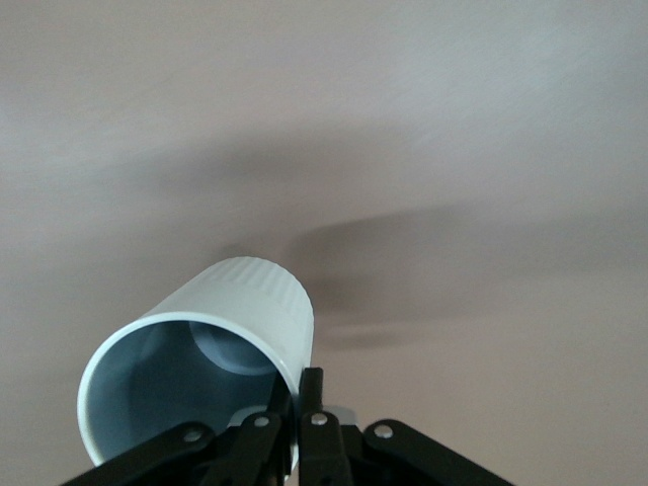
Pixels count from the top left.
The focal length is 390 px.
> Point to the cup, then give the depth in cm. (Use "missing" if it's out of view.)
(x=203, y=365), 22 centimeters
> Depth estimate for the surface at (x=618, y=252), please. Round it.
Roughly 26 centimeters.
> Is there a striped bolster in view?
Nope
